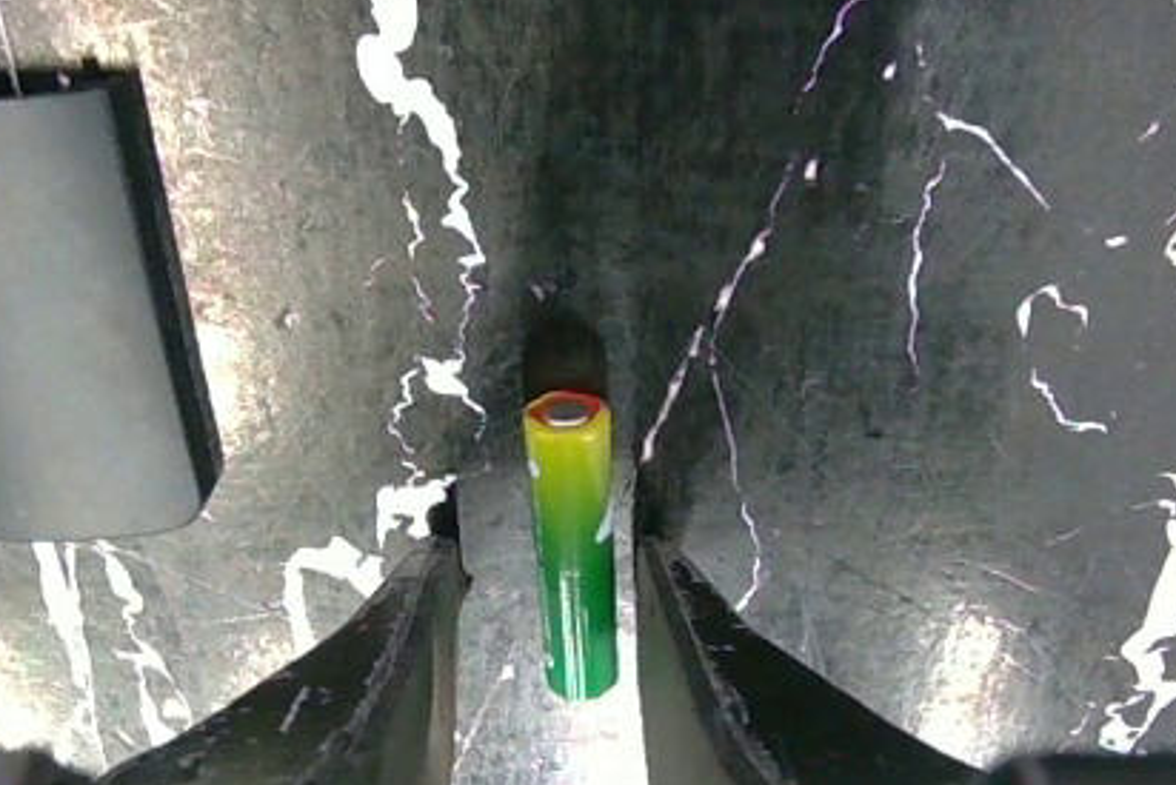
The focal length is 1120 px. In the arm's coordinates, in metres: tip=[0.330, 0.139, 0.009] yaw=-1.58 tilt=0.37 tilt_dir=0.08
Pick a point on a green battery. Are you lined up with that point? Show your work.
Green battery: at (563, 423)
Spot straight below the gripper: (551, 568)
Error right in the picture ≈ 0.002 m
Error up in the picture ≈ 0.026 m
Picture right, in the arm's axes = (cos(yaw), sin(yaw)) = (cos(-1.58), sin(-1.58)) = (-0.009, -1.000)
Picture up, in the arm's axes = (-sin(yaw), cos(yaw)) = (1.000, -0.009)
Move = error right × picture right + error up × picture up = 0.002 × (-0.009, -1.000) + 0.026 × (1.000, -0.009) = (0.026, -0.002) m
New position = tip + move = (0.330, 0.139) + (0.026, -0.002) = (0.356, 0.137) m
Length of the move = √(0.026² + (-0.002)²) = 0.026 m
Lined up (within 0.02 m)? 0.026 ≥ 0.02, so no
